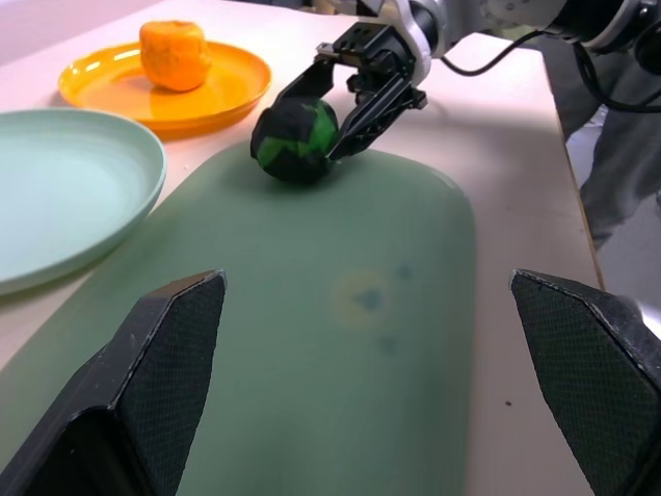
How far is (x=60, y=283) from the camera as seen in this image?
8.91 inches

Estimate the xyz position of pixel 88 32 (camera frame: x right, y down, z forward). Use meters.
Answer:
(-0.317, -0.283, 0.530)

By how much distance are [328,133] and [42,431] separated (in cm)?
24.1

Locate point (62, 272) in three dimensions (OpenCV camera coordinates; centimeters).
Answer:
(-14.5, 1.4, 22.0)

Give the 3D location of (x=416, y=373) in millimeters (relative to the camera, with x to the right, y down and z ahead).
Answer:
(41, 60, 196)

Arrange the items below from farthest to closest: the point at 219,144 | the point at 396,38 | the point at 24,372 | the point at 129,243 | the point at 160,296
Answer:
the point at 219,144 → the point at 396,38 → the point at 129,243 → the point at 24,372 → the point at 160,296

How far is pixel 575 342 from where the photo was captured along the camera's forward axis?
7.7cm

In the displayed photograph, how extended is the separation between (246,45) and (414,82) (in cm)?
30.8

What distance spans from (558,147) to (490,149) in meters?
0.070

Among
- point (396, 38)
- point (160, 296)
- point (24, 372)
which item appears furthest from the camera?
point (396, 38)

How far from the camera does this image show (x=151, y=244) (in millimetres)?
250

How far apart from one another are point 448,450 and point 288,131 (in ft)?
0.661

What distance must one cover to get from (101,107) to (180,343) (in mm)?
377

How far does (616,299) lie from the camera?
0.243 feet

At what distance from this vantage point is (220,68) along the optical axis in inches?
17.77

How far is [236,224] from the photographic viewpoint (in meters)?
0.268

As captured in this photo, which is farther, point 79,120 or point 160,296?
point 79,120

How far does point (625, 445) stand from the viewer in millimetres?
64

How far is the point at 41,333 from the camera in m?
0.201

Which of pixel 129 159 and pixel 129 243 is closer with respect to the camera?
pixel 129 243

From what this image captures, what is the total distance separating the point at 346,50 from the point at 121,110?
0.218m

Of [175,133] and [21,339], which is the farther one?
[175,133]

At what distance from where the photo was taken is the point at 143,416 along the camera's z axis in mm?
62
